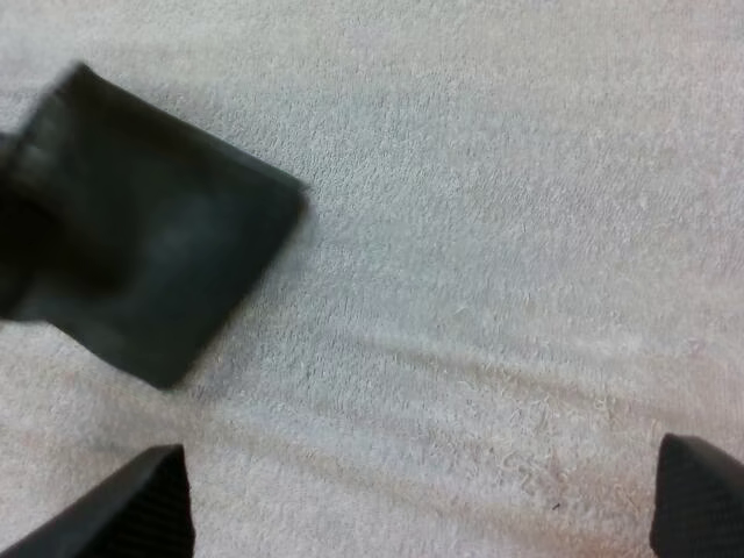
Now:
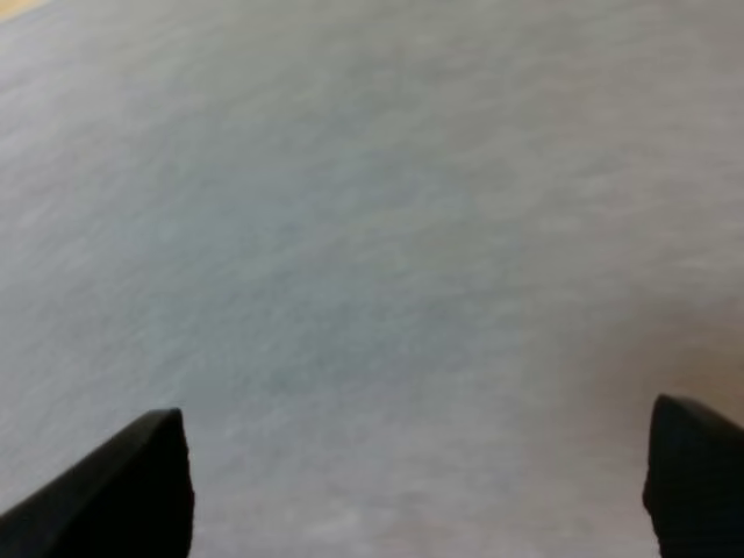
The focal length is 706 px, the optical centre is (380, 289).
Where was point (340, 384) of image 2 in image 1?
[618, 186]
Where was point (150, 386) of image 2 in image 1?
[418, 139]
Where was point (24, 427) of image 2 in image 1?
[286, 143]
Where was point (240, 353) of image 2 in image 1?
[518, 133]
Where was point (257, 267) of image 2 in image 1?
[558, 57]
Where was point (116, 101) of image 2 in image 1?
out of view
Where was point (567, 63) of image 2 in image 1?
out of view
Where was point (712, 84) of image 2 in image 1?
out of view
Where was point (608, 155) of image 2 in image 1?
out of view
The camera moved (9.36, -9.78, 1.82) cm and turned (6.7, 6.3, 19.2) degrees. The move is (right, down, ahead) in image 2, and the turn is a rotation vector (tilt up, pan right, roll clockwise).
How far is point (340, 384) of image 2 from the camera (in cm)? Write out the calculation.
Same point in image 1: (618, 186)
Lens distortion: small
Corrected for the turn = (618, 186) rotated by (-6.7, -6.3, -19.2) degrees = (501, 213)
Shift in y = 213 - 384 = -171 px
Pixels from centre = 213 - 289 = -76 px
Depth = (focal length * move down - pixels from centre * move ahead) / shift = (706 * (-9.78) - (-76) * 1.82) / (-171) = (-6904.68 - (-138.32)) / (-171) = -6766.36 / (-171) = 39.6 cm
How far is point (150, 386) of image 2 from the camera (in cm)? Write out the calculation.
Same point in image 1: (418, 139)
Lens distortion: small
Corrected for the turn = (418, 139) rotated by (-6.7, -6.3, -19.2) degrees = (305, 231)
Shift in x = 305 - 150 = 155 px
Pixels from centre = 305 - 380 = -75 px
Depth = (focal length * move right - pixels from centre * move ahead) / shift = (706 * 9.36 - (-75) * 1.82) / 155 = (6608.16 - (-136.5)) / 155 = 6744.66 / 155 = 43.5 cm
